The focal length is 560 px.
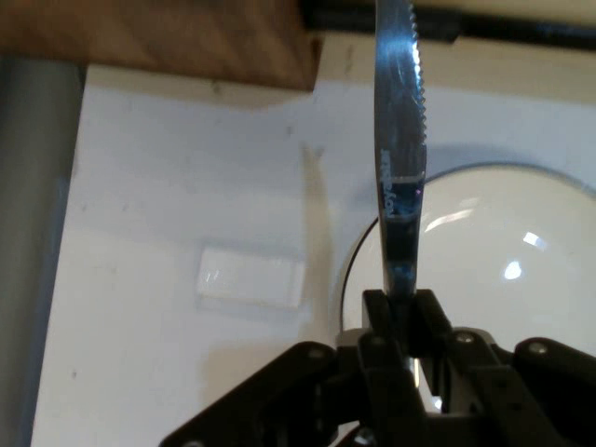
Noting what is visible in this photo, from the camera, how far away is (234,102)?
0.404 meters

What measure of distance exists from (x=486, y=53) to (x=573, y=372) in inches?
11.77

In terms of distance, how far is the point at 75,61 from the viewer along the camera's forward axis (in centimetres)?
41.3

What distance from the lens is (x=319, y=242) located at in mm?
383

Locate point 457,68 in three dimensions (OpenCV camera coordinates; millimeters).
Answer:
(106, -103, 379)

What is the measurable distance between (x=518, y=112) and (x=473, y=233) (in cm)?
8.5

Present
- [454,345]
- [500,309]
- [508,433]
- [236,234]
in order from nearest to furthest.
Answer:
[508,433]
[454,345]
[500,309]
[236,234]

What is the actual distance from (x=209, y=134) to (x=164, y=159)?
1.50 inches

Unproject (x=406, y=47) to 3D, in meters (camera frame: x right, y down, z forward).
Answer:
(0.028, -0.045, 0.145)

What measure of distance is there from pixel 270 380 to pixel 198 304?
28.0cm

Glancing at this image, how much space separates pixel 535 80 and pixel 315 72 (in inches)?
5.68

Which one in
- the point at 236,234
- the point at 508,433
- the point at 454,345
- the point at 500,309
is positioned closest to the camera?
the point at 508,433

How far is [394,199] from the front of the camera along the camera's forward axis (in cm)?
15.7

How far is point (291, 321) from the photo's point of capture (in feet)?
1.249

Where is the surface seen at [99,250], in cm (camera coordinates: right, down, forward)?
(-14.4, 2.0, 41.0)

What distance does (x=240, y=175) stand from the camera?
39.8 cm

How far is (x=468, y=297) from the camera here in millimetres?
360

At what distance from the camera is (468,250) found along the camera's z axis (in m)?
0.362

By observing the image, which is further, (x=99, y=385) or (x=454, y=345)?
(x=99, y=385)

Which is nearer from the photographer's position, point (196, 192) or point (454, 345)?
point (454, 345)

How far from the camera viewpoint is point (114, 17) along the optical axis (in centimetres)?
31.4

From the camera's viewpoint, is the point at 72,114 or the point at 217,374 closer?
the point at 217,374

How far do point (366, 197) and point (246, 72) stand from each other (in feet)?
0.380
